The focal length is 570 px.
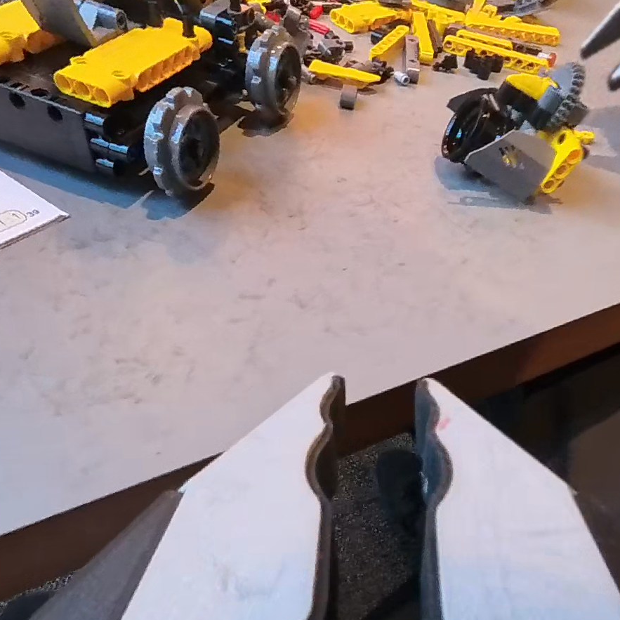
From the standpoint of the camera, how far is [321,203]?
0.885 ft

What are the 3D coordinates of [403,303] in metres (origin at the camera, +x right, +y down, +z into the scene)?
(0.039, 0.000, 0.223)

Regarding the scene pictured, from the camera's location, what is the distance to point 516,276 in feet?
0.79

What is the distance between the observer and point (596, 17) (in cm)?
50.9

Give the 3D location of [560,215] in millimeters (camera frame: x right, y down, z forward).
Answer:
(125, -43, 279)

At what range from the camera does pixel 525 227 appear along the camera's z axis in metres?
0.27

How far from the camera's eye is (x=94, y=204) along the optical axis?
25.6 centimetres

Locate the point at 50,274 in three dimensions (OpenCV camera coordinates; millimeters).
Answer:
(-88, -8, 222)

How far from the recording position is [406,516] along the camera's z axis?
2.799ft

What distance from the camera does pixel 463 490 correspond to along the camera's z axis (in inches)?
3.45

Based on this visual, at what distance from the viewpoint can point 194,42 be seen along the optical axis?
11.07 inches

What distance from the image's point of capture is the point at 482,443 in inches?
3.94
